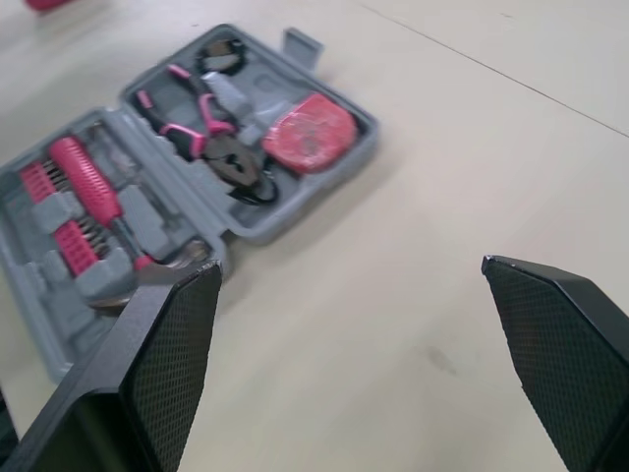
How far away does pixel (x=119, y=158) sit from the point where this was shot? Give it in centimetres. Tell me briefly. 28.0 centimeters.
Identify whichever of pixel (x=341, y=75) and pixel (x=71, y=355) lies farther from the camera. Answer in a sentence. The farther one is pixel (x=341, y=75).
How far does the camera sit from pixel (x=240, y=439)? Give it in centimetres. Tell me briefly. 18.3 centimeters or so.
